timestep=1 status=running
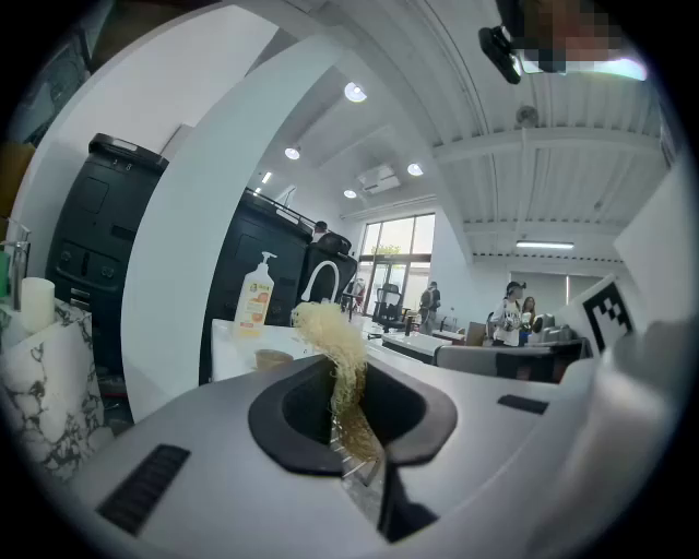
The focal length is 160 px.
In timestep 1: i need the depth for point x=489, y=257 4.01 meters
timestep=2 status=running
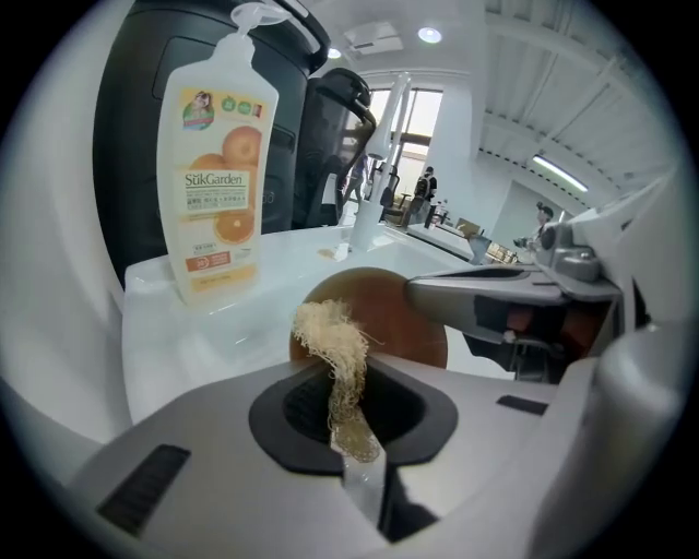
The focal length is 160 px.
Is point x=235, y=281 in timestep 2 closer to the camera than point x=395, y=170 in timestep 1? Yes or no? Yes
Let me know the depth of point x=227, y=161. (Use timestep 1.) 0.31 meters
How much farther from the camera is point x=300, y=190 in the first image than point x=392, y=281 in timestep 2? 4.76 meters
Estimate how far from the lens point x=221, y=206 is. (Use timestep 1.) 0.33 meters
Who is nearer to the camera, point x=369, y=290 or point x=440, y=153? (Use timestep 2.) Point x=369, y=290
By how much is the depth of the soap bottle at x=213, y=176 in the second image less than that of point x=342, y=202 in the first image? 5.89 meters
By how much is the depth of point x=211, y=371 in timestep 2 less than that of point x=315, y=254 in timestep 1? 1.03 meters
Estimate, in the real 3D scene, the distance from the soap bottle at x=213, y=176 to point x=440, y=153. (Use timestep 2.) 5.32 meters
